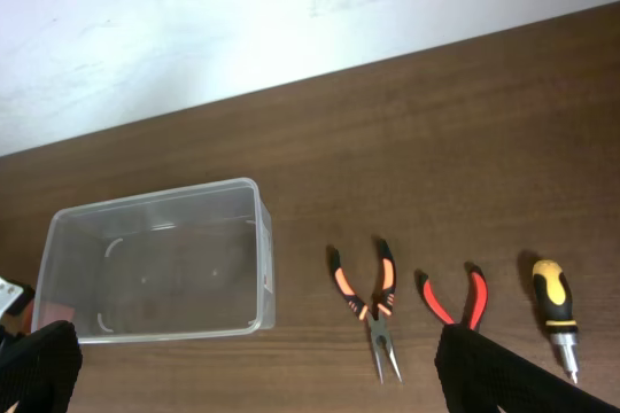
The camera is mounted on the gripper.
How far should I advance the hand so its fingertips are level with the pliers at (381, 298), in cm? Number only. 28.8
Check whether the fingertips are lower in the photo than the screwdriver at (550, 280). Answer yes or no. yes
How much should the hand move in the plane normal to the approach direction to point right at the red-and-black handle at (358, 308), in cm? right: 12.0, then down: 22.6
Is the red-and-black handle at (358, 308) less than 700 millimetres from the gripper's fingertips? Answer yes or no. yes
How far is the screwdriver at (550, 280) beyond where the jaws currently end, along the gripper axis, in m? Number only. 0.248
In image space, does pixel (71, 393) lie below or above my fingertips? below
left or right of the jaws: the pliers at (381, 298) right
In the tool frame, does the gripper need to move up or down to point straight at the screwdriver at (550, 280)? down
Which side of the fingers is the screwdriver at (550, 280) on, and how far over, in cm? right: 30.4
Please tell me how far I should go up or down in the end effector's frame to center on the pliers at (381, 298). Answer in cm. down: 21.5
